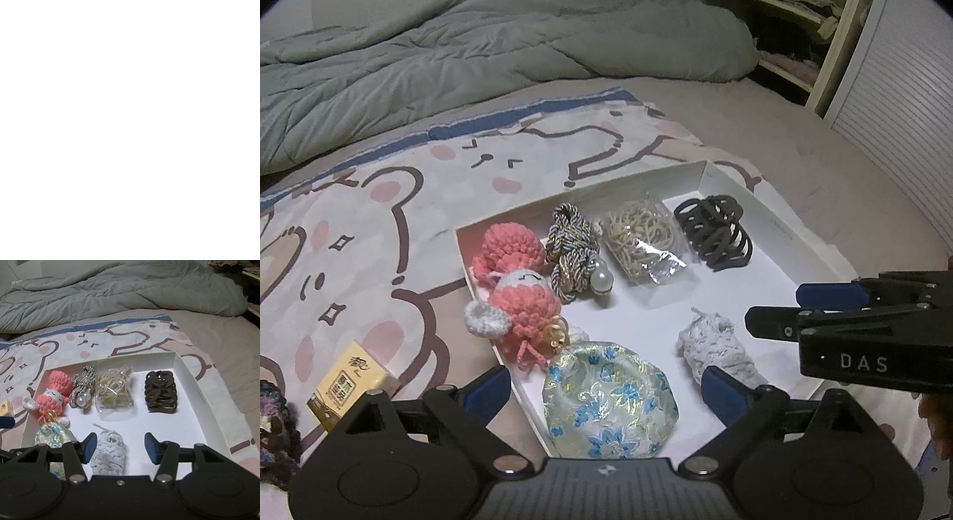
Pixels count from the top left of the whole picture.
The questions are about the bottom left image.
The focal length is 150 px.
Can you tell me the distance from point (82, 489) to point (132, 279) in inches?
36.39

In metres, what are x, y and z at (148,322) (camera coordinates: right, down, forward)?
(0.072, -0.252, 0.514)

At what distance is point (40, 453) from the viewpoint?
0.069m

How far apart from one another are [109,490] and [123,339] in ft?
1.502

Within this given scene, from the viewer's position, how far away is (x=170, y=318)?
0.591m

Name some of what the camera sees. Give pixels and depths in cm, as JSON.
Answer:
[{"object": "pink crochet doll", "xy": [53, 392], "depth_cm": 25.7}, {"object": "white shallow box", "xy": [183, 364], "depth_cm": 30.6}, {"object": "grey duvet", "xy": [98, 292], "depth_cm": 63.1}, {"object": "floral brocade pouch", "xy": [53, 434], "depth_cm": 21.2}, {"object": "small yellow tissue pack", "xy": [1, 410], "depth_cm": 25.0}]

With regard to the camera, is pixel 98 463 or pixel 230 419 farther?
pixel 230 419

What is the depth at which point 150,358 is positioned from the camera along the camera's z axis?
0.337 meters

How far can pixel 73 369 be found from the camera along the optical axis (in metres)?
0.323

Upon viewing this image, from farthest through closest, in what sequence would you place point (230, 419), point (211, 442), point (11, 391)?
point (11, 391)
point (230, 419)
point (211, 442)

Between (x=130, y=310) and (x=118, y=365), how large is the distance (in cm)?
48.2

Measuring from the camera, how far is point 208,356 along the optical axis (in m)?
0.345

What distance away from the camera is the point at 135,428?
0.841ft

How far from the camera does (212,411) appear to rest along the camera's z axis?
217 millimetres

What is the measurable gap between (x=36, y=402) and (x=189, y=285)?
0.985m

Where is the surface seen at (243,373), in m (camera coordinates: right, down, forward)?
(0.368, -0.061, 0.376)

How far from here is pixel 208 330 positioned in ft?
1.802

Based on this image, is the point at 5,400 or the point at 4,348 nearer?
the point at 5,400
